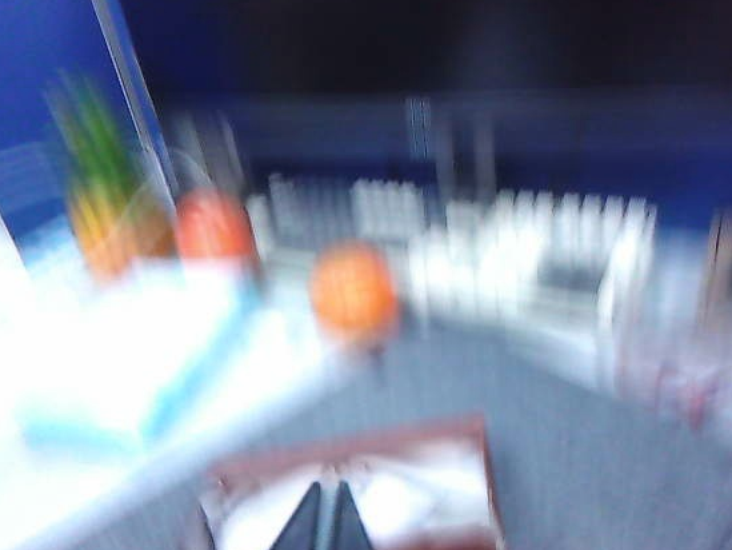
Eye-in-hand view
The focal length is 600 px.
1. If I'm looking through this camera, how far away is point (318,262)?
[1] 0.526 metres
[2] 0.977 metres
1
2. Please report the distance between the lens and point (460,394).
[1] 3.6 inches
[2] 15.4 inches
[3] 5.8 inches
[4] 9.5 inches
2
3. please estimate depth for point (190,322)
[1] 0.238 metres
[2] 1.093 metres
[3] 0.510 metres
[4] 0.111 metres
3
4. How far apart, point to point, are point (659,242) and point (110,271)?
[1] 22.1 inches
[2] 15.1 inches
1
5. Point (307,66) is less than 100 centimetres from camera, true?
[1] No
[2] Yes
2
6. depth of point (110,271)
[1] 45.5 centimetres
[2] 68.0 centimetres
2
